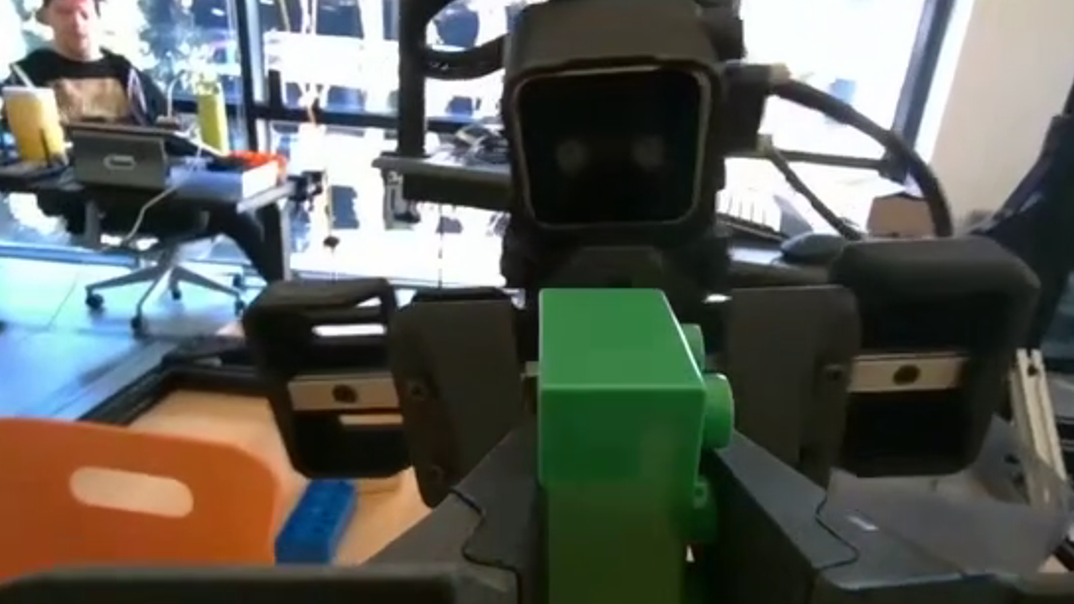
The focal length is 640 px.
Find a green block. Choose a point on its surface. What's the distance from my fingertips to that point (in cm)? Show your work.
Where the fingertips would meet: at (623, 445), depth ≈ 11.0 cm
Green block: at (622, 393), depth ≈ 7.7 cm
Ahead = object depth - fingertip depth = 7.7 - 11.0 = -3.3 cm
Right of the fingertips ≈ -0.3 cm
Down from the fingertips ≈ -1.2 cm
Distance = sqrt(ahead^2 + right^2 + down^2) = sqrt((-3.3)^2 + (-0.3)^2 + (-1.2)^2) = 3.5 cm
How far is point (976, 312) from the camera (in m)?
0.157
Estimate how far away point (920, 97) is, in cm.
289.4
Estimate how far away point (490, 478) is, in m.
0.079
